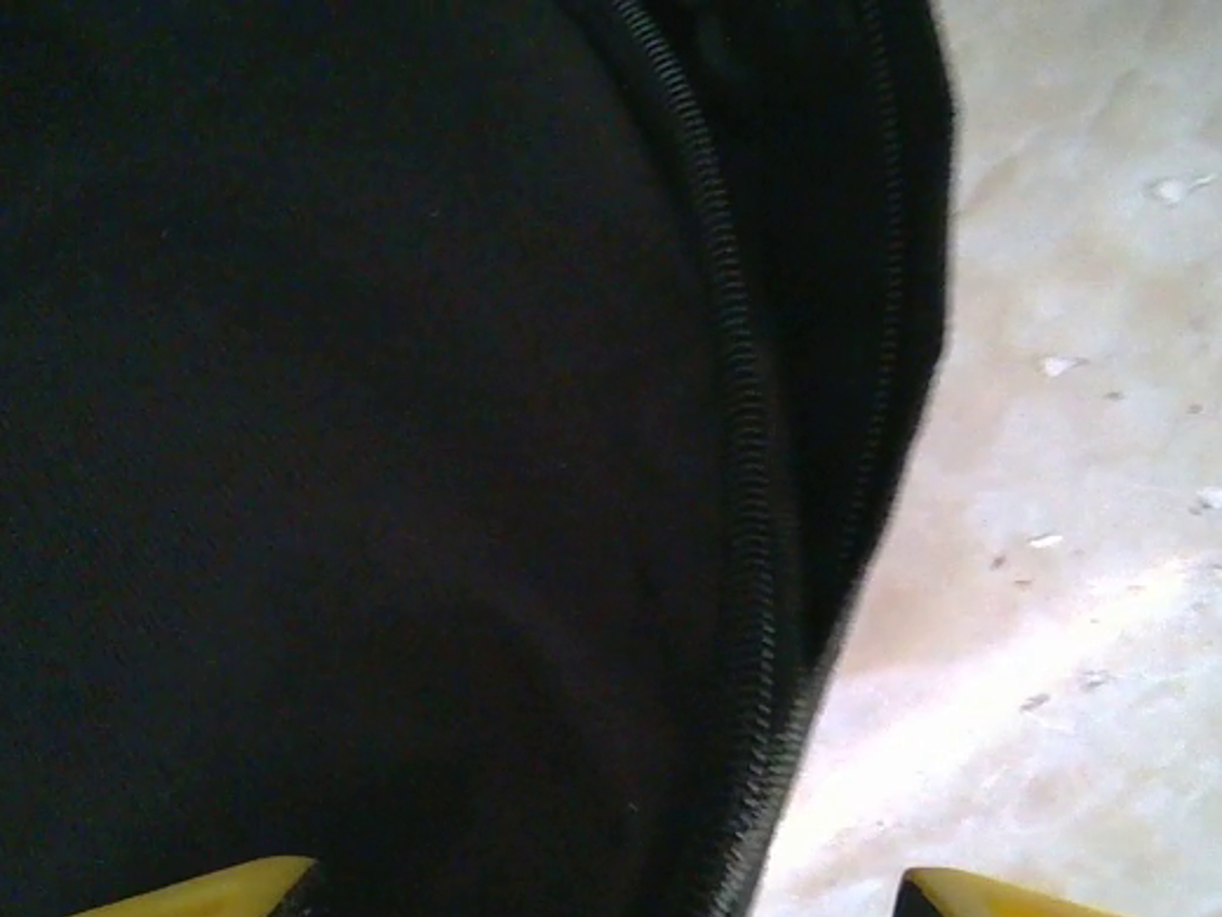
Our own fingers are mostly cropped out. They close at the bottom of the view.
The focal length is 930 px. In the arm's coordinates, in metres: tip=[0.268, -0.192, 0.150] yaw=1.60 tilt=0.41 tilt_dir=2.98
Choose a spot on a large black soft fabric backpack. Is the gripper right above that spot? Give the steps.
Large black soft fabric backpack: pixel (398, 393)
Where the gripper would land: (566, 683)
Offset right in the image ≈ -0.024 m
Offset up in the image ≈ 0.055 m
Image right, in the arm's axes = (cos(yaw), sin(yaw)) = (cos(1.60), sin(1.60)) = (-0.029, 1.000)
Image up, in the arm's axes = (-sin(yaw), cos(yaw)) = (-1.000, -0.029)
Move = offset right × image right + offset up × image up = -0.024 × (-0.029, 1.000) + 0.055 × (-1.000, -0.029) = (-0.054, -0.026) m
Goal = tip + move = (0.268, -0.192) + (-0.054, -0.026) = (0.214, -0.218) m
Length of the move = √((-0.054)² + (-0.026)²) = 0.060 m
Lined up (within 0.02 m)? 0.060 ≥ 0.02, so no
